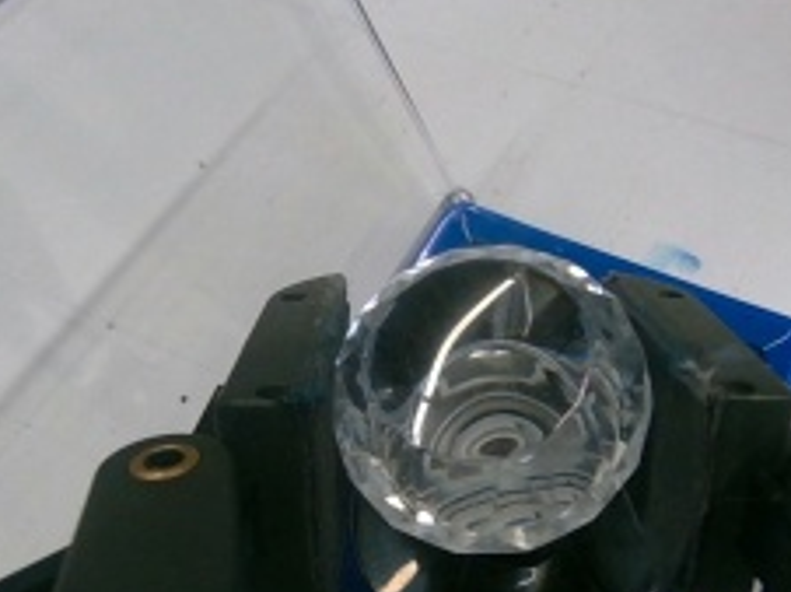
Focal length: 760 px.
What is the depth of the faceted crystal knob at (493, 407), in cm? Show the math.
True size ~ 4.0 cm
Endpoints: (493, 246), (493, 551)
Size in pixels = 551 - 246 = 305 px
Distance = focal length * true size / size in pixels = 760 * 4.0 / 305 = 10.0 cm
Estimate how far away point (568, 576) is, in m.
0.107
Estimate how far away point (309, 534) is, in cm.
8.5
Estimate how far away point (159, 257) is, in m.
0.193
